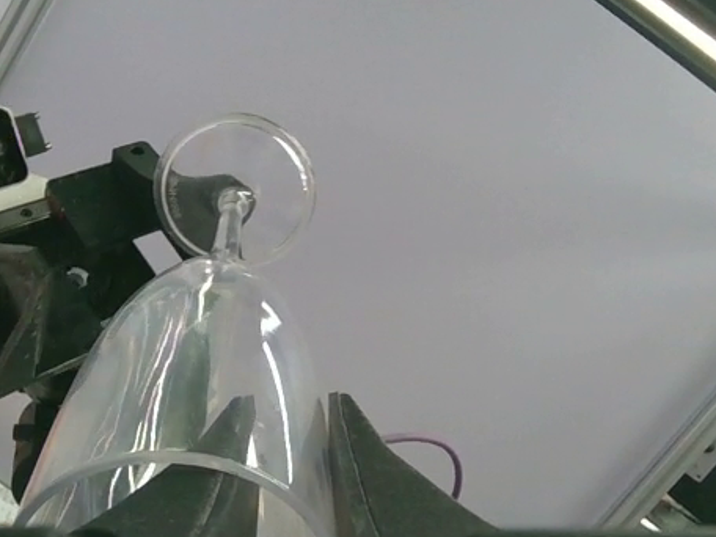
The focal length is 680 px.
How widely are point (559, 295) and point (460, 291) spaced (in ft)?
0.423

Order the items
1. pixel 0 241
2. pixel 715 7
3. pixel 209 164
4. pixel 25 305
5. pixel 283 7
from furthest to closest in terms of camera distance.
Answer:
1. pixel 715 7
2. pixel 283 7
3. pixel 0 241
4. pixel 209 164
5. pixel 25 305

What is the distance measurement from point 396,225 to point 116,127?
1.297 feet

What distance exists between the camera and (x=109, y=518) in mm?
75

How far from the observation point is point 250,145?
0.910 feet

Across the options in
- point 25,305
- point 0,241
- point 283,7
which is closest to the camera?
point 25,305

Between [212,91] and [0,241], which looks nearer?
[0,241]

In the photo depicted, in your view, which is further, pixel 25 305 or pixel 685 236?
pixel 685 236

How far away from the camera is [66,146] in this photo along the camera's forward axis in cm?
89.6

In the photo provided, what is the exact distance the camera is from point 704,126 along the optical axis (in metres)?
0.884

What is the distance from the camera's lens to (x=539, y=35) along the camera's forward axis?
2.861 feet

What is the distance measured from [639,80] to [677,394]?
0.411 m

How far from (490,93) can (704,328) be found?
41.6 centimetres

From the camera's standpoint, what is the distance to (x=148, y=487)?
86mm

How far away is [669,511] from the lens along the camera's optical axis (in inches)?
40.88

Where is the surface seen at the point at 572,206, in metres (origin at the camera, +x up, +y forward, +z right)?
(0.078, 0.896, 0.273)

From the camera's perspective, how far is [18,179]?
0.367 meters

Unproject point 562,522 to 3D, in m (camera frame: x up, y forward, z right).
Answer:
(-0.355, 0.942, 0.285)

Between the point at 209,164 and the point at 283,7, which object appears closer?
the point at 209,164

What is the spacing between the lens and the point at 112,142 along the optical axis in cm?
89.5

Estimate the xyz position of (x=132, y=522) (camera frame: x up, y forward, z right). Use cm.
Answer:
(-2.9, 7.4, -2.6)

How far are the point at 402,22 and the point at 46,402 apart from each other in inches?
26.09

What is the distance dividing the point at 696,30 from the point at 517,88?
2.813 meters
